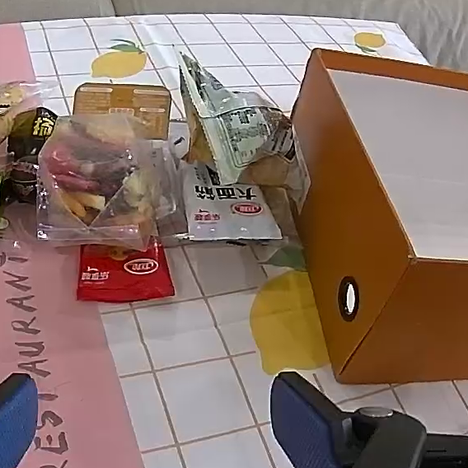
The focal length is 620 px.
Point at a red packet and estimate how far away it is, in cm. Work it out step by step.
Position in the image: (124, 271)
Endpoints: (78, 276), (169, 268)
Apparent size = √((169 − 78)² + (276 − 268)²) = 91 px
Real size ≈ 5.9 cm
Distance = focal length × real size ÷ apparent size = 620 × 5.9 ÷ 91 = 40.2 cm
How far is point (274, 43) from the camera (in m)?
0.663
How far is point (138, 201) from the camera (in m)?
0.363
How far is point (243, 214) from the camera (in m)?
0.409
